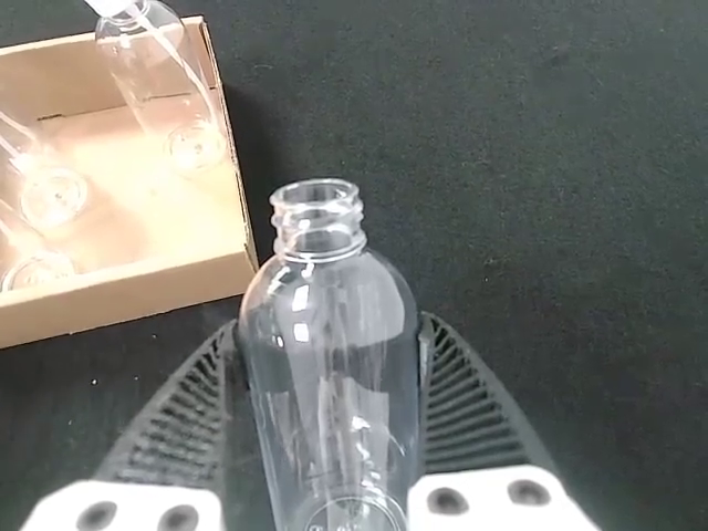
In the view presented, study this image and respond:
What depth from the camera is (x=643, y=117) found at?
1.011 feet

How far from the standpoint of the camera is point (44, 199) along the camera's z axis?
11.61 inches

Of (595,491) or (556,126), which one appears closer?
(595,491)

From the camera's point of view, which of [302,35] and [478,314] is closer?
[478,314]

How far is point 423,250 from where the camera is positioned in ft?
0.91

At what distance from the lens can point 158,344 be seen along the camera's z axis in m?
0.26

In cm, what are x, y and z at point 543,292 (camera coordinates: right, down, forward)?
(10.3, 1.7, 26.6)

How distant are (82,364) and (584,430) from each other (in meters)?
0.25

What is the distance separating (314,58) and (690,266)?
0.841ft

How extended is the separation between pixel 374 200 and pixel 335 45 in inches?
4.80

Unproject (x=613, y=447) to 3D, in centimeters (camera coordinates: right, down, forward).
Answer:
(12.4, 8.7, 23.6)

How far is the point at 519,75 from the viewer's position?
0.32m

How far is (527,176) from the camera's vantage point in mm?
294

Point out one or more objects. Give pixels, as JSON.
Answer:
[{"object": "bottle", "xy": [326, 387]}]

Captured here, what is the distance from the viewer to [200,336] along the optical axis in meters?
0.26

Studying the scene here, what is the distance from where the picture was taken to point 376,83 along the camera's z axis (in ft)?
1.07
